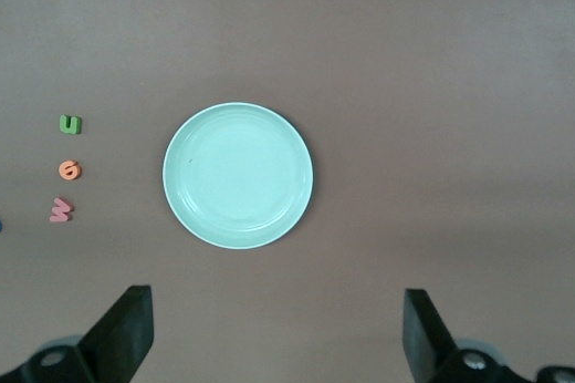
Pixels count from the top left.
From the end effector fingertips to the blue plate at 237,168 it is 17.0 inches.
